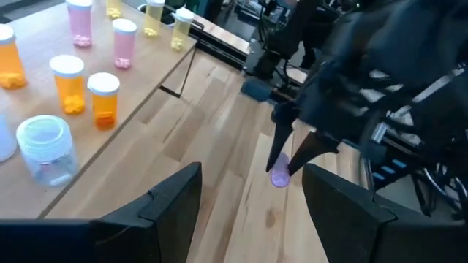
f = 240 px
Query: The pink bottle @ column 124, row 25 remains still. In the picture, must the white cap @ column 103, row 81 travel down or up to get to it?
Result: up
Query: To be horizontally centred in the wrist-camera photo, does the pink bottle @ column 124, row 25 need to move right or left?
Result: right
Query: Which way must the white cap @ column 103, row 81 move to reach the small orange white-capped medicine bottle @ column 12, row 69, left or right?
Result: left
Query: In the photo, compared with the small orange white-capped medicine bottle @ column 12, row 69, is the pink bottle @ column 124, row 25 down or up?
Result: up
